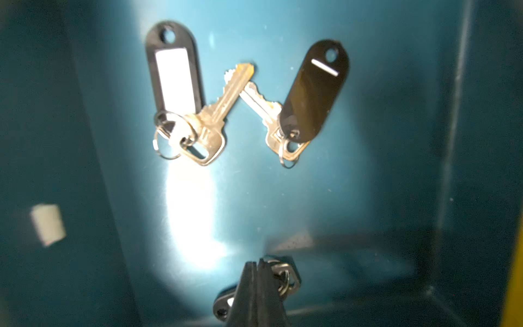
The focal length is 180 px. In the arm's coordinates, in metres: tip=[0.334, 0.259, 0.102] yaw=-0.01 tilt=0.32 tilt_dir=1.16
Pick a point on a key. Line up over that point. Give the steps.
Key: pixel (207, 123)
Going straight down, the gripper lands at: (253, 250)
Offset right in the picture ~ -0.024 m
Offset up in the picture ~ 0.069 m
Picture right, in the arm's axes = (cos(yaw), sin(yaw)) = (cos(-0.01), sin(-0.01)) = (1.000, -0.010)
Picture up, in the arm's axes = (-sin(yaw), cos(yaw)) = (0.010, 1.000)
Move = offset right * picture right + offset up * picture up = -0.024 * (1.000, -0.010) + 0.069 * (0.010, 1.000) = (-0.023, 0.069) m
Target = tip + move = (0.334, 0.259) + (-0.023, 0.069) = (0.311, 0.328) m
Distance to move = sqrt((-0.023)**2 + 0.069**2) = 0.073 m
Lined up already (within 0.02 m)? 0.073 >= 0.02, so no
